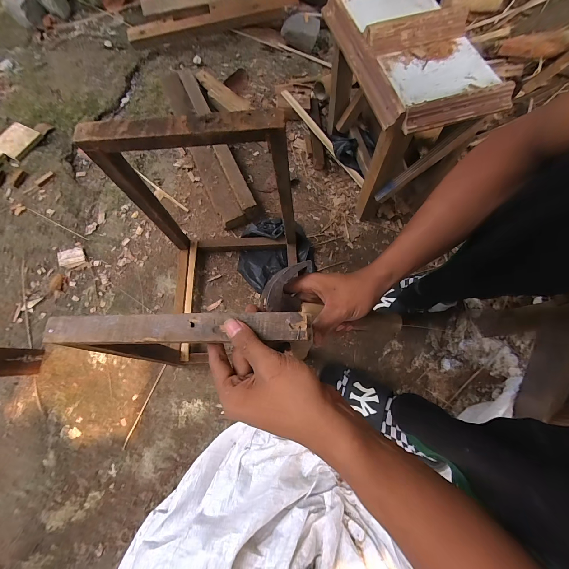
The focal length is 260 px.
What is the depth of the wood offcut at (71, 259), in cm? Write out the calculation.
Edges: (57, 262), (85, 254)
True span ≈ 7.5 cm
Apparent span = sqrt((85 - 57)^2 + (262 - 254)^2) = 29 px
Depth = focal length * true span / apparent span = 260 * 7.5 / 29 = 67.2 cm
